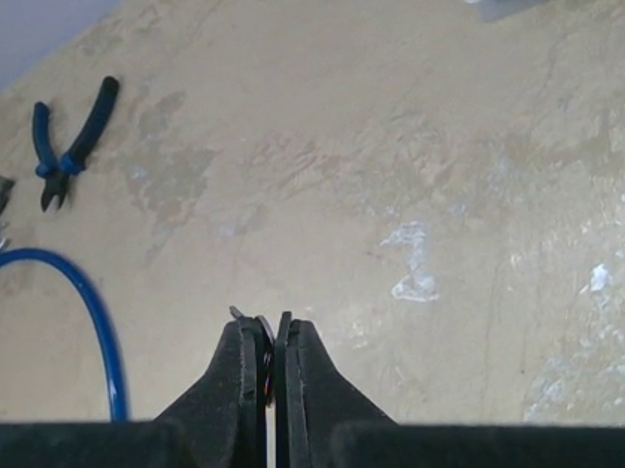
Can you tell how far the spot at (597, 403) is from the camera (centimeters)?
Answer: 36.9 cm
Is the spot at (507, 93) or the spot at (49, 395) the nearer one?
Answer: The spot at (507, 93)
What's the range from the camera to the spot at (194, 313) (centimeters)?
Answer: 52.5 cm
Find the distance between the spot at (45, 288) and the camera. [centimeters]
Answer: 62.2 cm
